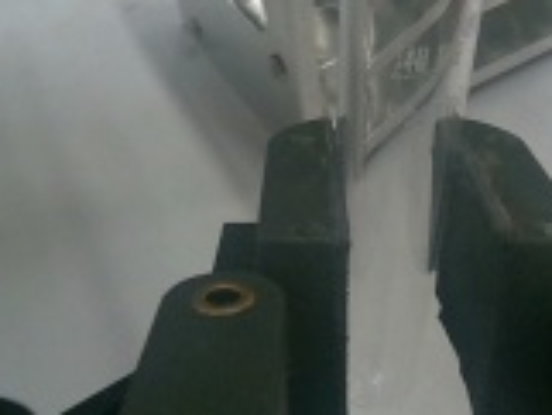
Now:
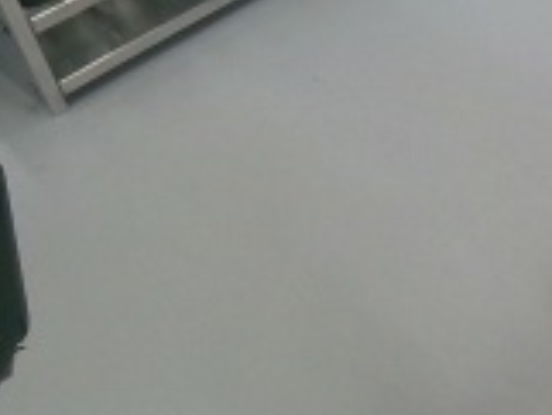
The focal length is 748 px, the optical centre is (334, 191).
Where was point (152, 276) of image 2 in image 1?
out of view
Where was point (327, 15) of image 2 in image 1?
out of view
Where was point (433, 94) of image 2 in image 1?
out of view
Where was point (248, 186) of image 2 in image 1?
out of view
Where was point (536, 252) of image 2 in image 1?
out of view
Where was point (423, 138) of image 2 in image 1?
out of view
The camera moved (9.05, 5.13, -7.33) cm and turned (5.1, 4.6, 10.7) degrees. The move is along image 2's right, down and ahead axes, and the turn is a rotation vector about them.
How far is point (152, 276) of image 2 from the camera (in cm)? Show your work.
In image 1: out of view, so can't triangulate
Depth ~ 24.0 cm
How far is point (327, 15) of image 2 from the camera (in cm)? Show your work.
In image 1: out of view, so can't triangulate
Depth ~ 33.7 cm
